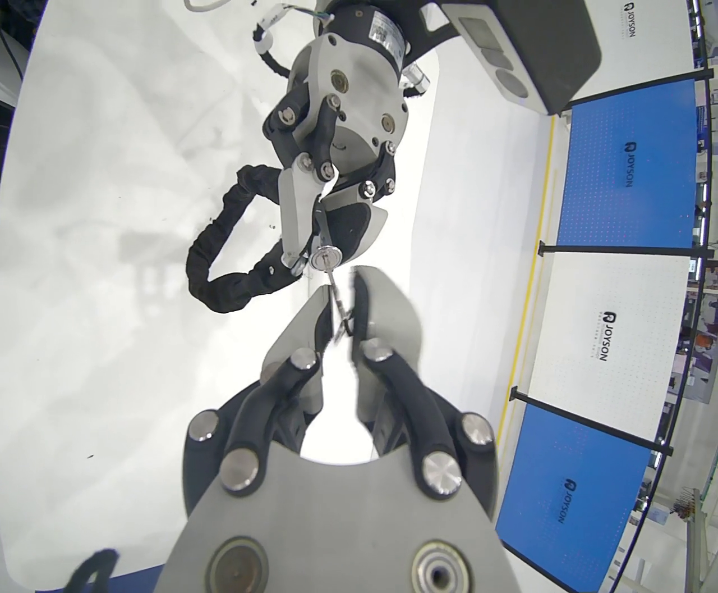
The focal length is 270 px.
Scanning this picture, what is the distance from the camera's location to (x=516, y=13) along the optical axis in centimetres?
8.2

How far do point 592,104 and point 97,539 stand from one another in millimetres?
4168

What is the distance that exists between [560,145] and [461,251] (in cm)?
204.3

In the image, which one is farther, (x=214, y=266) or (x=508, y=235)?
(x=508, y=235)

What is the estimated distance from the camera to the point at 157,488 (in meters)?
0.357

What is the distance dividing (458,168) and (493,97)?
69.2cm

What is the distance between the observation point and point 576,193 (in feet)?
8.448

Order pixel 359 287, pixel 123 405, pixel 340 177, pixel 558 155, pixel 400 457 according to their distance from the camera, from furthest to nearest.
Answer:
pixel 558 155 > pixel 123 405 > pixel 340 177 > pixel 359 287 > pixel 400 457

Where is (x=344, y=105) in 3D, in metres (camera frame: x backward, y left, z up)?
(-0.149, 0.004, 0.102)

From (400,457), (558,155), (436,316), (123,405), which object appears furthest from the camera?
(558,155)

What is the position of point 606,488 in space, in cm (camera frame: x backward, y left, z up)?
(-202.6, -219.6, -174.1)

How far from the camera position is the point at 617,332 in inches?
90.86

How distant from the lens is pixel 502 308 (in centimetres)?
230.6

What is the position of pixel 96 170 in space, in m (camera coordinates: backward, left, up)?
(-0.278, 0.281, 0.126)

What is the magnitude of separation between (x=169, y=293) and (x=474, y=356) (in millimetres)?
2213

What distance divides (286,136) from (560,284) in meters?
3.414

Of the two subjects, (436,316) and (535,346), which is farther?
(535,346)

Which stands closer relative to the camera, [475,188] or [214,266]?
[214,266]

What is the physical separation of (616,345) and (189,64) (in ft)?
11.240

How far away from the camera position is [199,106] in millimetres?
327

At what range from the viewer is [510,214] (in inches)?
85.33

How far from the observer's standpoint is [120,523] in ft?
1.086

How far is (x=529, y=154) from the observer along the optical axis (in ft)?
7.389
